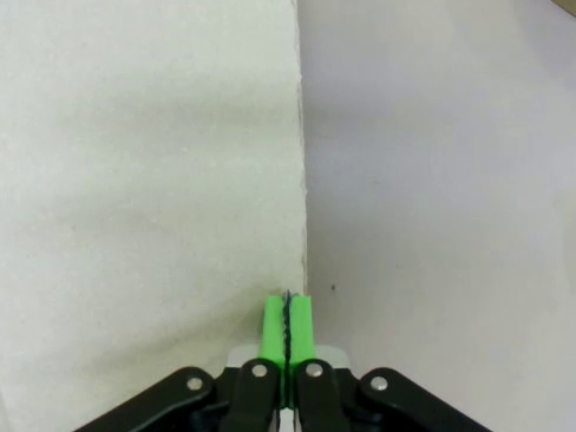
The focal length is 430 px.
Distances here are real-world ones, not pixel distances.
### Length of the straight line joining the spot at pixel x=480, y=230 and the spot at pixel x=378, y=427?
~0.16 metres

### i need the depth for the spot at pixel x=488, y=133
0.21 metres or so.

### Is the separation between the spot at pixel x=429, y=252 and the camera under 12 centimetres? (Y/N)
N

